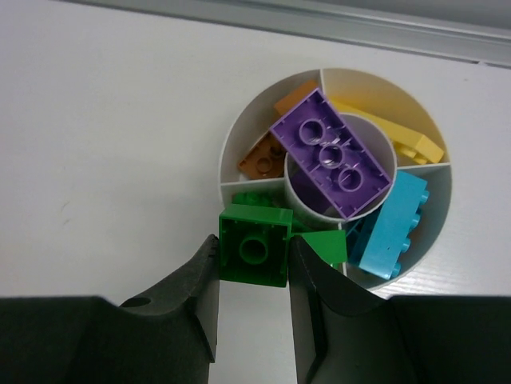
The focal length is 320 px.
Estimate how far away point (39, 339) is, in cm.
3.1
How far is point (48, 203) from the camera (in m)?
0.309
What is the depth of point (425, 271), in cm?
27.4
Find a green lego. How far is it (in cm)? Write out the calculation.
Position in the image: (254, 234)
Opposite edges: (249, 282), (256, 206)
Size in the image = √((256 − 249)² + (282 − 206)²) = 76 px
True size ≈ 3.4 cm
Depth = focal length × true size / size in the image = 320 × 3.4 / 76 = 14.3 cm
